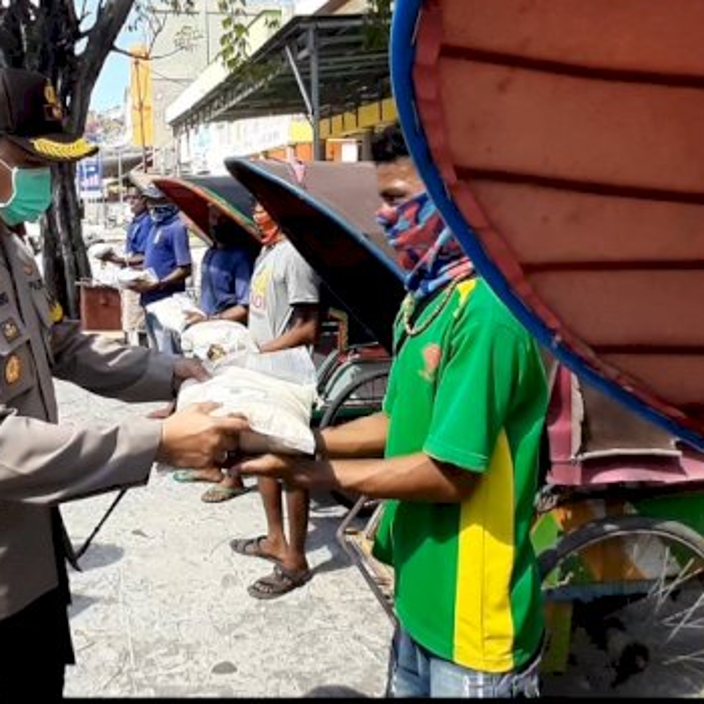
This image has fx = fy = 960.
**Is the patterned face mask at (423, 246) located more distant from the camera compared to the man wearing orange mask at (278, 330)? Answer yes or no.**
no

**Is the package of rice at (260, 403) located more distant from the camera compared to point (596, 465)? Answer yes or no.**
no

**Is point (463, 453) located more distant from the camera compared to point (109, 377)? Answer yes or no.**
no

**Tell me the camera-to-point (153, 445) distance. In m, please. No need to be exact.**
1.7 meters

